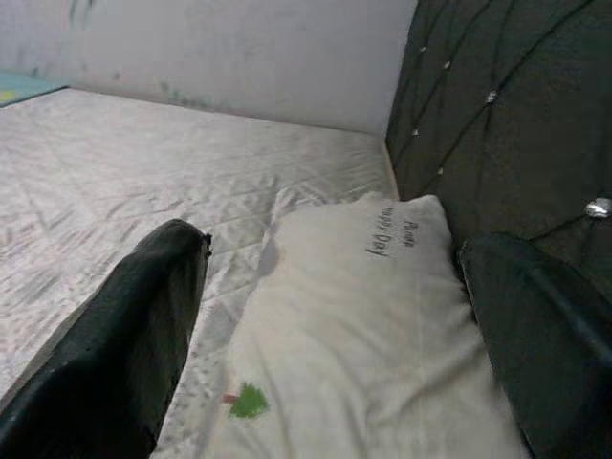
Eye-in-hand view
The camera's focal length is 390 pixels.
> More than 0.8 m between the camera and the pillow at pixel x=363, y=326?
nope
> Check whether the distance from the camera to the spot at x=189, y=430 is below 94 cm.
yep
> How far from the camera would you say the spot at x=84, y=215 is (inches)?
31.7 in
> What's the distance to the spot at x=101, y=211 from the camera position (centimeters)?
82.3 cm
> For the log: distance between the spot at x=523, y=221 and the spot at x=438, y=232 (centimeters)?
17.2 cm
